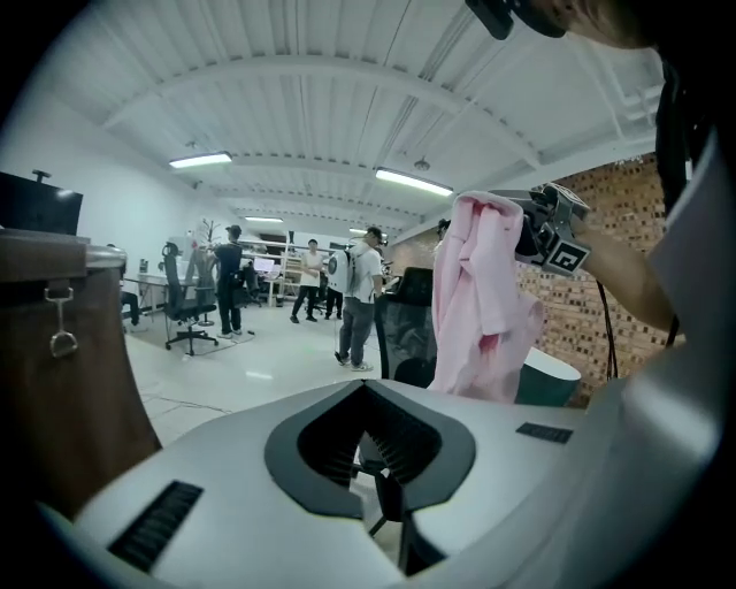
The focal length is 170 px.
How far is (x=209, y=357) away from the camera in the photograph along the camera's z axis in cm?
149.1

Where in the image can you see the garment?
(483, 299)

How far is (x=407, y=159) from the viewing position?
88.05 inches

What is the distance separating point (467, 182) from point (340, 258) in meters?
2.709

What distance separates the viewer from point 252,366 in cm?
159.3

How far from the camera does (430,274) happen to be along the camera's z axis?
795 mm

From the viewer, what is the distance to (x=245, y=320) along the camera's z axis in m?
2.912

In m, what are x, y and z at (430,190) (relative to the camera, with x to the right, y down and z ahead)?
(1.007, -1.531, 2.337)

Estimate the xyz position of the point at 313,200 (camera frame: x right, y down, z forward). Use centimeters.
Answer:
(-127.3, -222.8, 392.3)

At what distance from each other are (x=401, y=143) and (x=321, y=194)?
2502mm

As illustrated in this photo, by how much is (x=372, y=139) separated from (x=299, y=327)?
3.281 m

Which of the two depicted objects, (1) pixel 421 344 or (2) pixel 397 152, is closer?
(1) pixel 421 344

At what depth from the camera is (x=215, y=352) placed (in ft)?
5.329

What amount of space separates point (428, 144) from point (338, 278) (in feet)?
7.017

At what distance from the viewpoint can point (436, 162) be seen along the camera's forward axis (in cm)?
217.9

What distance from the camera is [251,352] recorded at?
1870 millimetres

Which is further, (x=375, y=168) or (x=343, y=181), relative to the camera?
(x=343, y=181)

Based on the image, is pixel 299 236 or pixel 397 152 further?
pixel 299 236
